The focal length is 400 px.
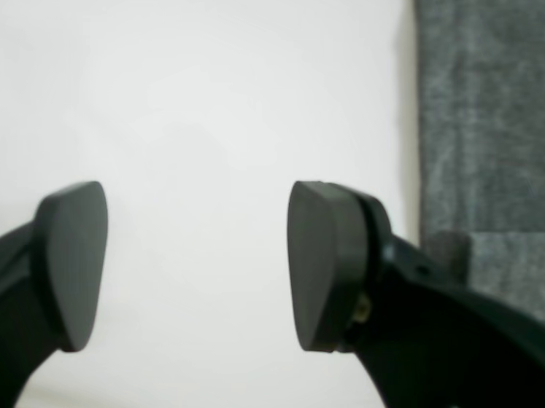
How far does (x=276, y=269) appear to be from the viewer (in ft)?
0.707

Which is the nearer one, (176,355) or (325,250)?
(325,250)

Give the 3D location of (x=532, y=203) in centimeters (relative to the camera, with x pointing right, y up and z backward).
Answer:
(11.1, -0.1, -19.2)

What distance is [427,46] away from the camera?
0.643ft

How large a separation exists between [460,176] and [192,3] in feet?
0.539

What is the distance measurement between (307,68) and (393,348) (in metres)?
0.161

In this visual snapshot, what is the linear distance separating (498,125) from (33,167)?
0.865 feet

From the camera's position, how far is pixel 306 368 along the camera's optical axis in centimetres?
21.3

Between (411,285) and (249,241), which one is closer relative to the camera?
(411,285)

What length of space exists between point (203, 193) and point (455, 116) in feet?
0.417

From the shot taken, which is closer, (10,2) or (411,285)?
(411,285)

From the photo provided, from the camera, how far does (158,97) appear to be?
228 millimetres

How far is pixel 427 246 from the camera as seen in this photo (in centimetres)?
19.9

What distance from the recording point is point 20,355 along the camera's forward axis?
0.229 feet

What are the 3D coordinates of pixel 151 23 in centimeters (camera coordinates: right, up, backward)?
(-7.1, 10.4, -22.8)

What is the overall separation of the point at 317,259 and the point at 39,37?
0.833ft

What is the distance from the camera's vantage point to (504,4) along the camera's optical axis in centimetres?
19.1

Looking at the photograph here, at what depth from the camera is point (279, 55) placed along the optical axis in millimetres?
213

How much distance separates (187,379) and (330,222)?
0.615ft

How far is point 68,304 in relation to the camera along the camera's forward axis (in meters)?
0.081

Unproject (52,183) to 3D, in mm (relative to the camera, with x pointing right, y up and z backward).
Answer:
(-145, 14, -245)
